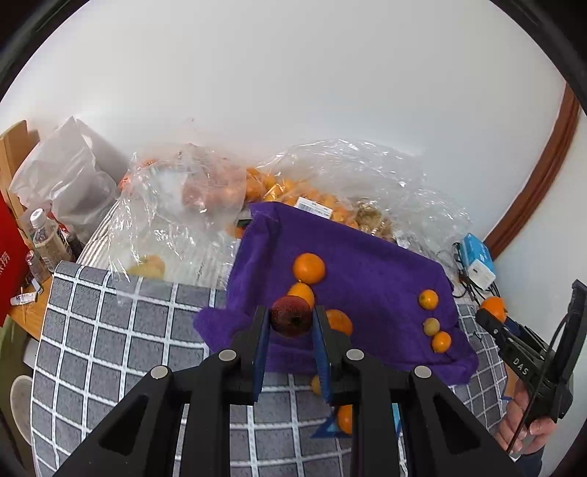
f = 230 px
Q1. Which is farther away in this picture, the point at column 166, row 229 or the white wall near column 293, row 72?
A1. white wall near column 293, row 72

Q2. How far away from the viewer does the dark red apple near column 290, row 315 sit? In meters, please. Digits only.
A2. 0.107

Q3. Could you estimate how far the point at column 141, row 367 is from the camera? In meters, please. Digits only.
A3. 0.162

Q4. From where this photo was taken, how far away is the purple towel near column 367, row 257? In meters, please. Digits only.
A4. 0.346

